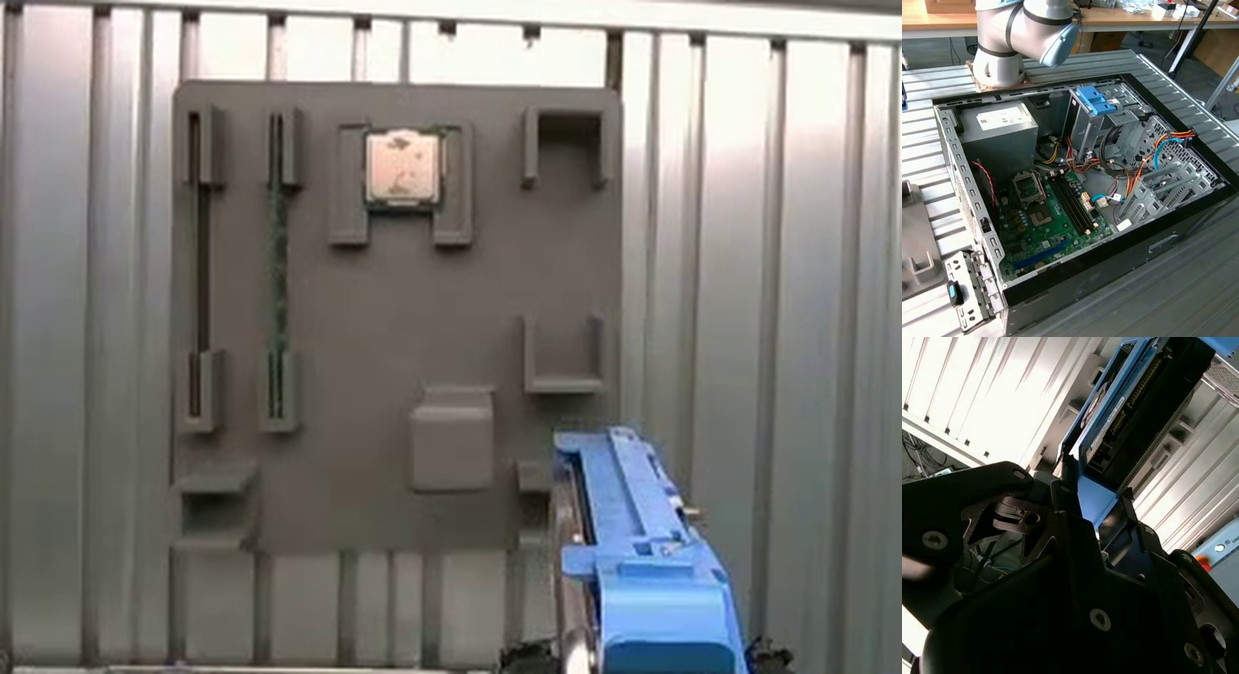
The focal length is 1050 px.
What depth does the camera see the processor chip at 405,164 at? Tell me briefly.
Roughly 47.8 centimetres.
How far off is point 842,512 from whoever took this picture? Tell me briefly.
Its depth is about 49.7 centimetres.
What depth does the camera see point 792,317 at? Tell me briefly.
The depth is 49.4 centimetres.
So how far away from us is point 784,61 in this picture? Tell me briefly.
Roughly 48.9 centimetres from the viewpoint.
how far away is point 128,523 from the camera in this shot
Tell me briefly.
Maybe 51.4 centimetres.
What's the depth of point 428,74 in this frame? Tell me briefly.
That's 49.6 centimetres.
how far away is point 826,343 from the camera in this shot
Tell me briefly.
Roughly 49.4 centimetres.
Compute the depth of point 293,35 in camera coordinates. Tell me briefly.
About 49.7 centimetres from the camera.
